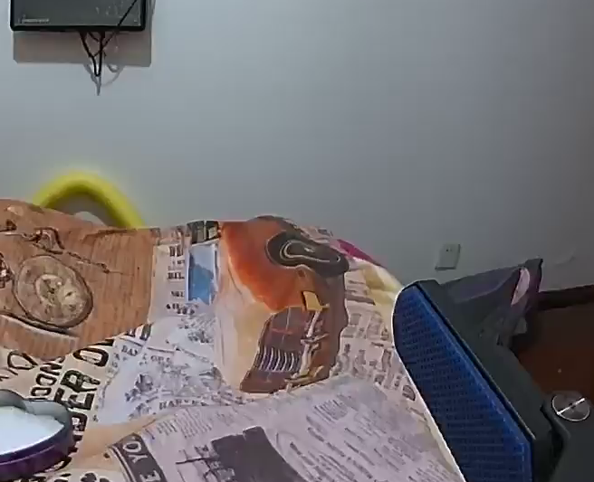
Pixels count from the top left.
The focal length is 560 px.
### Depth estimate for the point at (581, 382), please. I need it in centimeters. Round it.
166 centimeters

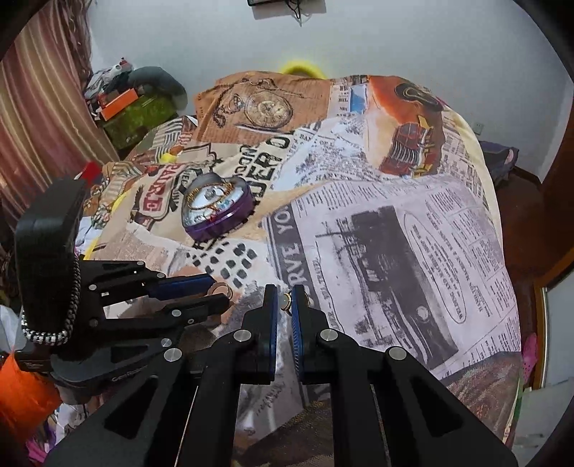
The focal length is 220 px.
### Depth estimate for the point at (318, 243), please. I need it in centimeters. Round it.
20 centimeters

